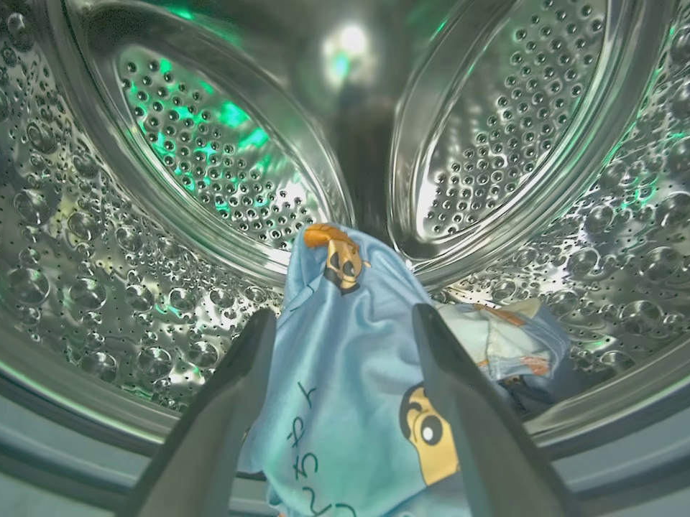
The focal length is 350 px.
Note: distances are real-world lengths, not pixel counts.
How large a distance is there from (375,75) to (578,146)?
187mm

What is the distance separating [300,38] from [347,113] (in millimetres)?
65

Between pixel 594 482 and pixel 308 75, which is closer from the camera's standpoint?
pixel 594 482

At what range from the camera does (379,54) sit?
273mm

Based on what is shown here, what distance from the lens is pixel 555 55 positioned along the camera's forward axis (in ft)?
0.928

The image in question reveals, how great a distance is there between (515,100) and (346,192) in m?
0.164

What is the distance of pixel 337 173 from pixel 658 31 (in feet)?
0.860

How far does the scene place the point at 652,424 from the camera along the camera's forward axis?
5.55 inches

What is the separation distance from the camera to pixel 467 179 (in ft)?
1.103

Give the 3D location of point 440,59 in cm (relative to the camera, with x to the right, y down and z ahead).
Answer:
(7.4, -15.6, 28.0)

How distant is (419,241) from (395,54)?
16.5 centimetres

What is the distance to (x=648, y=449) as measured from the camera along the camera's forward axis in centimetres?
13.5

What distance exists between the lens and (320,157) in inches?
12.86

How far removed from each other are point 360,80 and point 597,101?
197 millimetres

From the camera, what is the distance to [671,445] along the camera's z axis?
0.131 metres

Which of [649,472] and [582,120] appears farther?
[582,120]

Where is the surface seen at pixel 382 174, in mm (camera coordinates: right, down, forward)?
(34, -77, 324)

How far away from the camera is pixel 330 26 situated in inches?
10.32

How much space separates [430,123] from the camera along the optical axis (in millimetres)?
307

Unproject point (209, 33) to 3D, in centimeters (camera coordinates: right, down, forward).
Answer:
(-10.6, -17.6, 27.4)

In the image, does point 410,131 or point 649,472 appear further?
point 410,131
